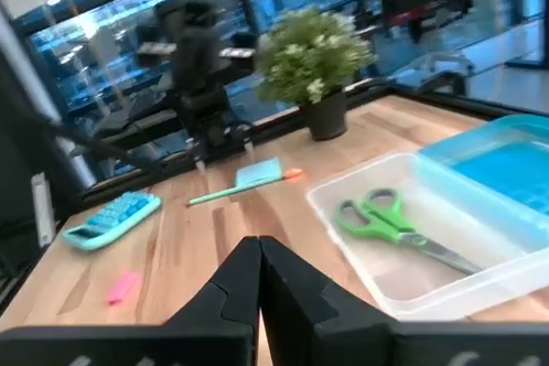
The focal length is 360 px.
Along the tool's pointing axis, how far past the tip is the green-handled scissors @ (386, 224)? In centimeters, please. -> Still 23.0 centimeters.
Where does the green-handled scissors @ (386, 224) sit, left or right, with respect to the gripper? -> Right.
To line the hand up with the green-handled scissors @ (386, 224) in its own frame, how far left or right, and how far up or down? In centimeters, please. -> Shift 15.1 centimeters right and 10.5 centimeters down.
